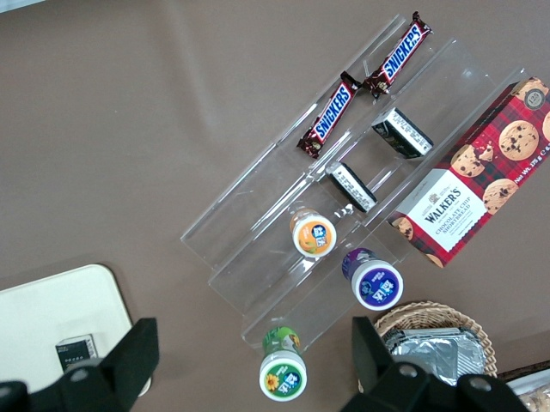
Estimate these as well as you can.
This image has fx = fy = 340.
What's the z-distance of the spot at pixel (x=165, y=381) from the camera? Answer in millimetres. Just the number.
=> 592
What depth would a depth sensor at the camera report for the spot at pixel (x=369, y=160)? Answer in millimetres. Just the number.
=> 567
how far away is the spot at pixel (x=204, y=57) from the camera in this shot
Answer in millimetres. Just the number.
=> 544
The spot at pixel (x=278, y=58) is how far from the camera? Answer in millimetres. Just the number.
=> 548
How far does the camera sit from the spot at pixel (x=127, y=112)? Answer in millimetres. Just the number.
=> 546
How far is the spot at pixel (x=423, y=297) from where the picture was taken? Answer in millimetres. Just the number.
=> 592
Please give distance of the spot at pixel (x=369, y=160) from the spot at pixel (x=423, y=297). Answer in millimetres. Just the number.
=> 255
